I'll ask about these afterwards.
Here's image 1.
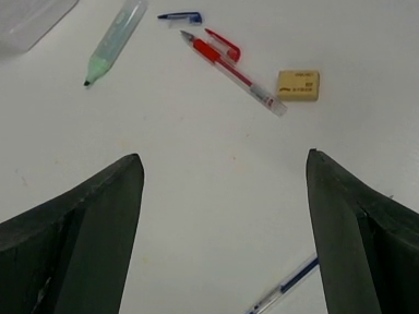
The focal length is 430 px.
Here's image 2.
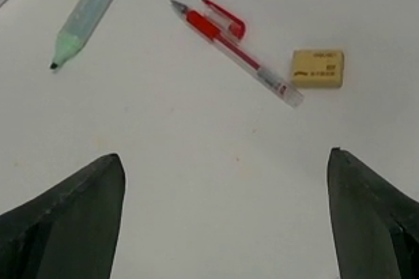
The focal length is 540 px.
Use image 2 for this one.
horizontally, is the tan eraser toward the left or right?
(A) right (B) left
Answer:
(A)
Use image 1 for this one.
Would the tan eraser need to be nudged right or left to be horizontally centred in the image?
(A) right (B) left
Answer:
(B)
